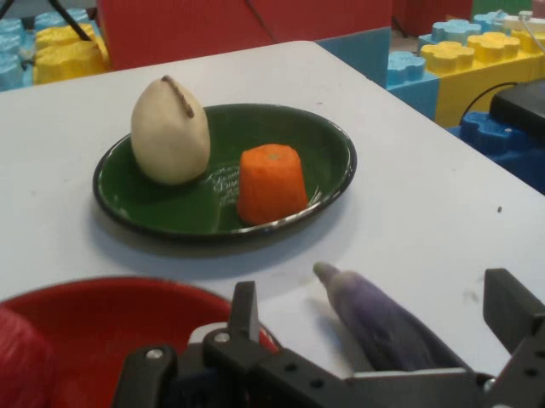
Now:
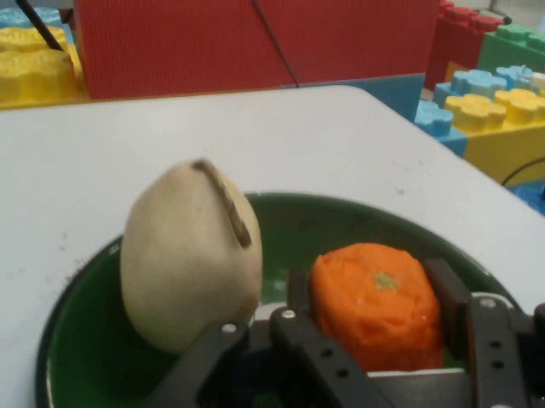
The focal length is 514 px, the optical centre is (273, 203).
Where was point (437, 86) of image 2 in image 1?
[419, 37]
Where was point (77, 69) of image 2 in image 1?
[104, 54]
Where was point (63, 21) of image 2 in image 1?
[90, 18]
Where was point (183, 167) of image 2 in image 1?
[157, 81]
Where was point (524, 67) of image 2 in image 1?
[499, 12]
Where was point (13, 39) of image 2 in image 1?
[53, 36]
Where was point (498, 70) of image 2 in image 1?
[476, 17]
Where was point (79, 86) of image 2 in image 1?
[107, 66]
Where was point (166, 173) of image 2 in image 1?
[148, 85]
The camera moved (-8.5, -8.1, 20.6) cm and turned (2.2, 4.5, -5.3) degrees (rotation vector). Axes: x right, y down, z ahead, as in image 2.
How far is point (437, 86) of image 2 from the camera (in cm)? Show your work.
Same point in image 1: (419, 37)
Lens distortion: small
Corrected for the turn = (419, 37) rotated by (-2.2, -4.5, 5.3) degrees = (388, 73)
Shift in x = 388 - 437 = -49 px
Pixels from centre = 388 - 273 = 115 px
Depth = (focal length * move right - pixels from centre * move ahead) / shift = (514 * (-8.5) - 115 * 20.6) / (-49) = (-4369 - 2369) / (-49) = -6738 / (-49) = 137.5 cm
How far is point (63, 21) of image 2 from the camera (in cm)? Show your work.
Same point in image 1: (90, 18)
Lens distortion: small
Corrected for the turn = (90, 18) rotated by (-2.2, -4.5, 5.3) degrees = (64, 17)
Shift in y = 17 - 21 = -4 px, too small to triangulate
Depth by eye ~ 107.4 cm
